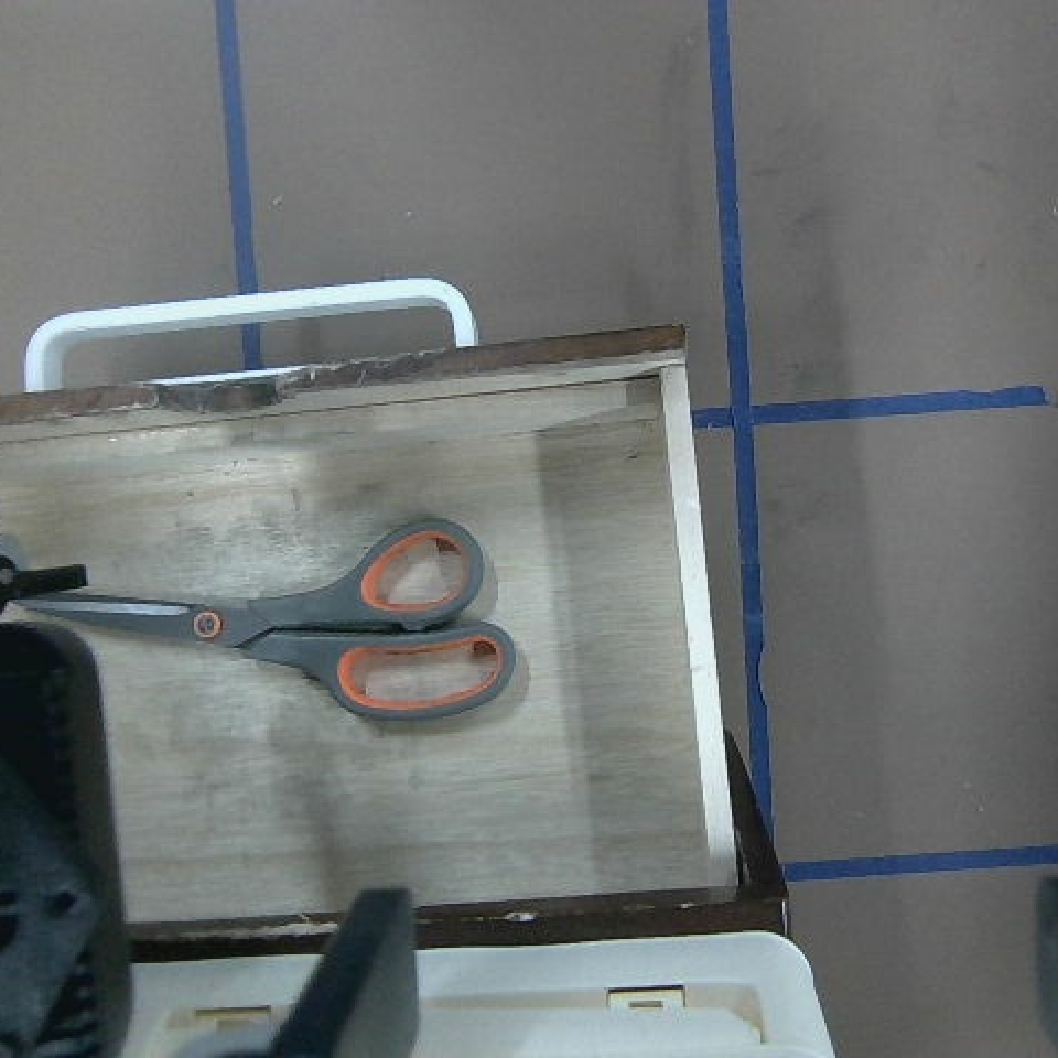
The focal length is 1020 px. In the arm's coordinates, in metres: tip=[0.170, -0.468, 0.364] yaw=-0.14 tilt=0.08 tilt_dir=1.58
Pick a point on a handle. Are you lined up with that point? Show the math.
Handle: at (413, 673)
Spot straight below the gripper: (681, 663)
Offset right in the image: about -0.109 m
Offset up in the image: about -0.003 m
Image right, in the arm's axes = (cos(yaw), sin(yaw)) = (cos(-0.14), sin(-0.14)) = (0.990, -0.140)
Image up, in the arm's axes = (-sin(yaw), cos(yaw)) = (0.140, 0.990)
Move = offset right * image right + offset up * image up = -0.109 * (0.990, -0.140) + (-0.003) * (0.140, 0.990) = (-0.108, 0.012) m
New position = tip + move = (0.170, -0.468) + (-0.108, 0.012) = (0.062, -0.456) m
Length of the move = sqrt((-0.108)^2 + 0.012^2) = 0.109 m
Lined up (within 0.02 m)? 0.109 >= 0.02, so no
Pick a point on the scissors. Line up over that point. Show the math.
Scissors: at (375, 633)
Spot straight below the gripper: (681, 663)
Offset right in the image: about -0.122 m
Offset up in the image: about 0.013 m
Image right, in the arm's axes = (cos(yaw), sin(yaw)) = (cos(-0.14), sin(-0.14)) = (0.990, -0.140)
Image up, in the arm's axes = (-sin(yaw), cos(yaw)) = (0.140, 0.990)
Move = offset right * image right + offset up * image up = -0.122 * (0.990, -0.140) + 0.013 * (0.140, 0.990) = (-0.119, 0.030) m
New position = tip + move = (0.170, -0.468) + (-0.119, 0.030) = (0.051, -0.438) m
Length of the move = sqrt((-0.119)^2 + 0.030^2) = 0.123 m
Lined up before the move (within 0.02 m)? 0.123 >= 0.02, so no
